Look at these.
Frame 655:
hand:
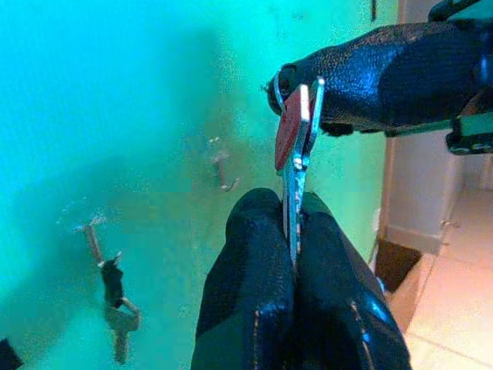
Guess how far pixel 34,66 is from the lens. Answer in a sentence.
The distance between the lens and pixel 34,66 is 12.3 centimeters.
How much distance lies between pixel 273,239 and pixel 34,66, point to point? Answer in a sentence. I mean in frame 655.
The estimated distance from pixel 34,66 to pixel 273,239 is 10.8 centimeters.
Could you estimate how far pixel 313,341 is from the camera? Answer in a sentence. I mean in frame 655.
The distance from the camera to pixel 313,341 is 6.2 centimeters.
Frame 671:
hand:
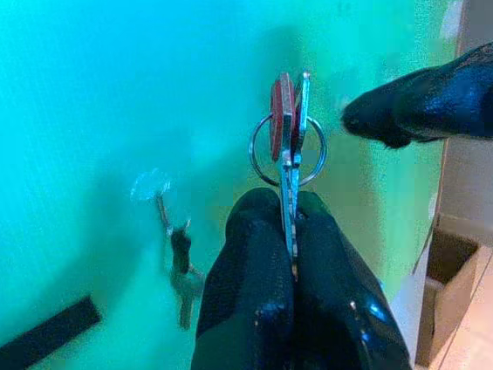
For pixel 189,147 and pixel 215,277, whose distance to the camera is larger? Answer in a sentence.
Measured from the camera, the farther of pixel 189,147 and pixel 215,277 is pixel 189,147.
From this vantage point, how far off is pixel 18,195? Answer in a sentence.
Pixel 18,195 lies at roughly 12.2 centimeters from the camera.
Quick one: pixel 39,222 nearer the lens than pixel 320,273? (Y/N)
N.
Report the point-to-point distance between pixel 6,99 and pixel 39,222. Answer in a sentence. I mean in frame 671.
The 3D distance between pixel 6,99 and pixel 39,222 comes to 4.3 centimeters.
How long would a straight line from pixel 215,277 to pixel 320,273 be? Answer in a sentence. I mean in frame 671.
As the crow flies, pixel 215,277 to pixel 320,273 is 2.0 centimeters.
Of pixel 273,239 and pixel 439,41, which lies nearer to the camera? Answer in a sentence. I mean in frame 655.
In the comparison between pixel 273,239 and pixel 439,41, the closer to the camera is pixel 273,239.
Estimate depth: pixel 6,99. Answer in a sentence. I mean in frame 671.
The distance between the lens and pixel 6,99 is 11.3 centimeters.
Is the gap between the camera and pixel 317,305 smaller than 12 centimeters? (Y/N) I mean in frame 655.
Y.
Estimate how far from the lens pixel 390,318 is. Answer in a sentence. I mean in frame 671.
Relative to the camera, pixel 390,318 sits at a depth of 6.1 centimeters.
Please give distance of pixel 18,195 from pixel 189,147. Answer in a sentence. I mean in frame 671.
The segment joining pixel 18,195 and pixel 189,147 has a length of 7.1 centimeters.
